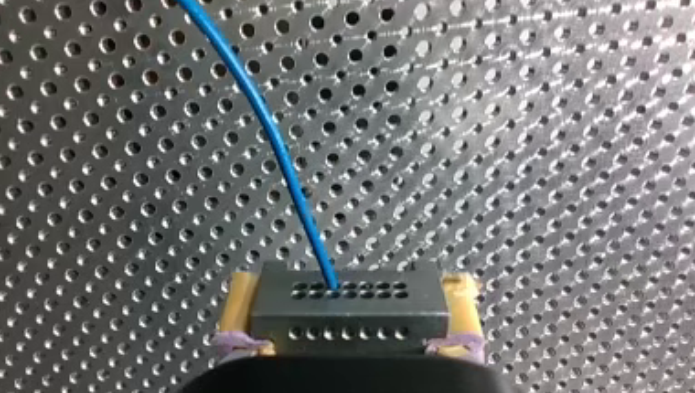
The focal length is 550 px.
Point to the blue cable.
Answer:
(282,154)

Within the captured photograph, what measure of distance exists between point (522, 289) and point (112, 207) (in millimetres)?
276

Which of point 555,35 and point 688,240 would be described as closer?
point 555,35

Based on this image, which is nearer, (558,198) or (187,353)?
(558,198)

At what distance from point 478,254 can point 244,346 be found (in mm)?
276

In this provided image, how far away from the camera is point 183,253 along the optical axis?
0.36 m

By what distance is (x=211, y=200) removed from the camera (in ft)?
1.16

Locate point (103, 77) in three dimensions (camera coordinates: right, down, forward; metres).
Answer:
(-0.141, -0.069, 0.322)

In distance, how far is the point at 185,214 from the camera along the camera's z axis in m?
0.35

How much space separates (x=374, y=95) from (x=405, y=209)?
77 millimetres

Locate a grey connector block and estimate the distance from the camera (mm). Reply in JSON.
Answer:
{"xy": [348, 320], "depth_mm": 112}

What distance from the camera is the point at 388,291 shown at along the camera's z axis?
11.8 centimetres

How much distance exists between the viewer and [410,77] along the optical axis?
328 mm

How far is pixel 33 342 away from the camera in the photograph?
0.38m

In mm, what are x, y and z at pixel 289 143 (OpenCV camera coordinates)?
(-35, -33, 339)

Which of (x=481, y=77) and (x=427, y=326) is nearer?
(x=427, y=326)

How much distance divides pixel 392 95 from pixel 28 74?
213 millimetres

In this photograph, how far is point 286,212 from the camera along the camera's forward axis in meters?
0.35

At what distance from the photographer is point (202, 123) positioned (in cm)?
33.3
